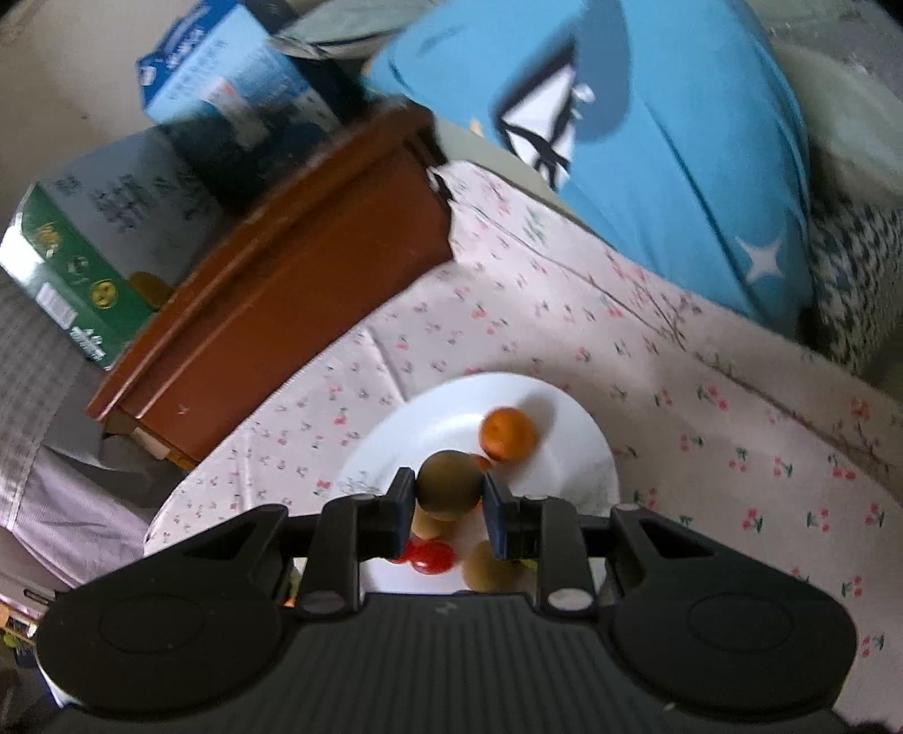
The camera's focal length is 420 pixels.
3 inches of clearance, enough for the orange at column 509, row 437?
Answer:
Yes
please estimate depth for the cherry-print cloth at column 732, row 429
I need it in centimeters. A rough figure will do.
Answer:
18 centimeters
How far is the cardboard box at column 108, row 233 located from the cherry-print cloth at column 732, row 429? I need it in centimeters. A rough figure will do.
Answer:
53 centimeters
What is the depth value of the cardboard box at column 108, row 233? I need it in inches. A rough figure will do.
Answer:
12 inches
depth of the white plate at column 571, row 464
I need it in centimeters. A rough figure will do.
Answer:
22 centimeters
